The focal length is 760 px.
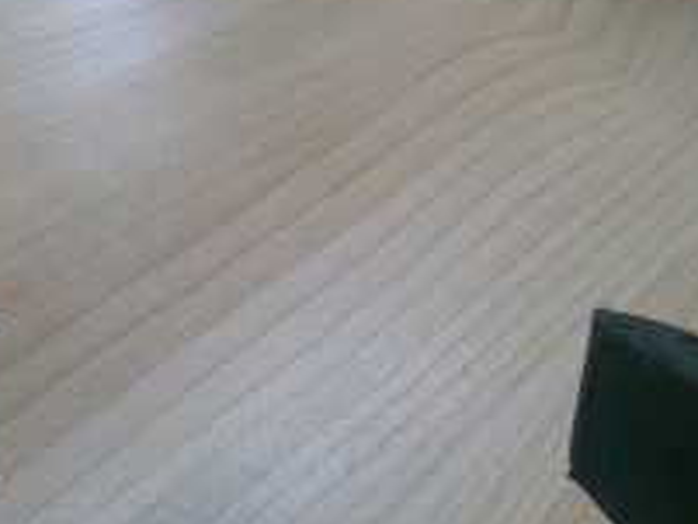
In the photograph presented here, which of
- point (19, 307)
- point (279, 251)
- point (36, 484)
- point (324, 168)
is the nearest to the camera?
point (36, 484)

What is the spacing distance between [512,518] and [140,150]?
0.414 ft

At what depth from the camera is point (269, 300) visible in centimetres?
17.5

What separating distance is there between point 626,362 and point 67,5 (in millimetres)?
204

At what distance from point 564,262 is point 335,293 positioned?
59mm

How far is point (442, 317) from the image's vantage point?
0.594ft

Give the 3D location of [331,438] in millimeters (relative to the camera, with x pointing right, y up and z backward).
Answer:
(-4, -37, -156)

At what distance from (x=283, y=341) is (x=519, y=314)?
2.22 inches

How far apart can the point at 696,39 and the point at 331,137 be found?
132mm

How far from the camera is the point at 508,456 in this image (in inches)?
6.37

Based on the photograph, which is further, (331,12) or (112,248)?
(331,12)

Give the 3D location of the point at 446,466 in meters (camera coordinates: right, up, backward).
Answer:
(0.019, -0.042, -0.157)

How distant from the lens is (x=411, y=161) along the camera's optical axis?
0.212 m

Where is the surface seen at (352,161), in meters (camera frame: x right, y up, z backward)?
(0.000, 0.027, -0.208)

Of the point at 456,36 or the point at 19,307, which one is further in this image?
the point at 456,36

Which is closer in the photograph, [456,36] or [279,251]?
[279,251]

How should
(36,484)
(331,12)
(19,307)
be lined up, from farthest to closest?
(331,12), (19,307), (36,484)

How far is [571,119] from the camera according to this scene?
23.5 centimetres

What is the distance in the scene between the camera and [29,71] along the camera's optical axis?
0.688ft

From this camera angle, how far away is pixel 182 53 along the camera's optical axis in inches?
8.86

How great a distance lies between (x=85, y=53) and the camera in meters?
0.218

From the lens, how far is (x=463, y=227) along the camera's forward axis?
20.0 centimetres

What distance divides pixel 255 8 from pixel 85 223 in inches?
4.05
